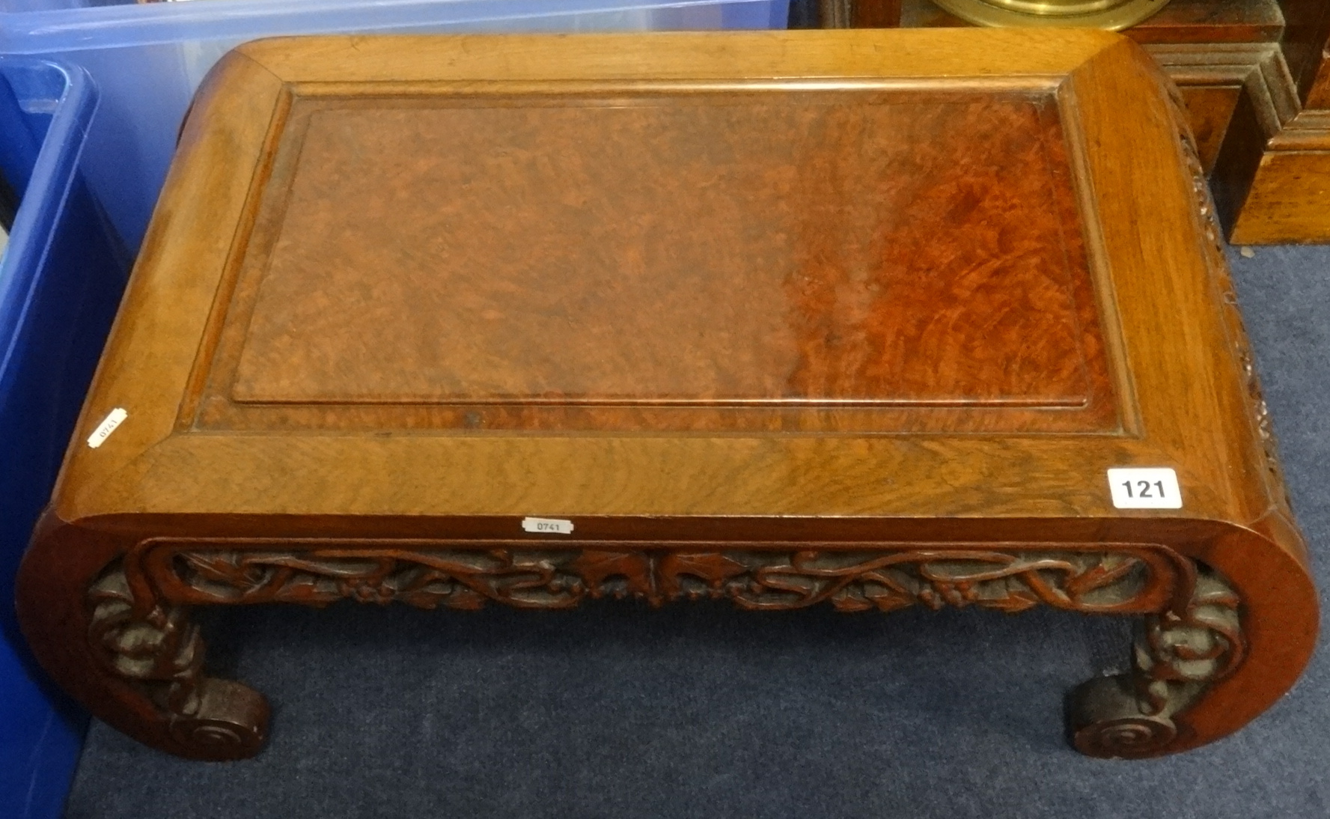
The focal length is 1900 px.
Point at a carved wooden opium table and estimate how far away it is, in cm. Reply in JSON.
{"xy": [679, 356], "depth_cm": 114.5}
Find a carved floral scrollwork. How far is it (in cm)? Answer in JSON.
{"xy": [679, 581], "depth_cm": 114.7}
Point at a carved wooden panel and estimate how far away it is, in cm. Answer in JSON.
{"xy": [667, 267], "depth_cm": 119.1}
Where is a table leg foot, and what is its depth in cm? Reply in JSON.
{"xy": [172, 674], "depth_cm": 121.1}
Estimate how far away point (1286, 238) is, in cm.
160.2
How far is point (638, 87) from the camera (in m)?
1.293
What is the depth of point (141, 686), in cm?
123.4
